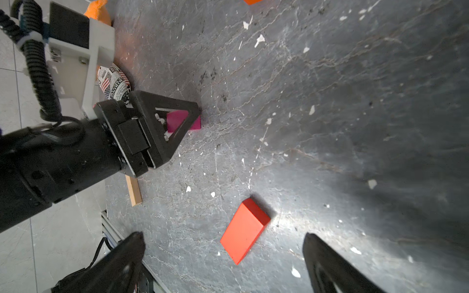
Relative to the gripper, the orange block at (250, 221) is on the right.
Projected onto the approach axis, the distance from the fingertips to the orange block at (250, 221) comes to five centimetres.
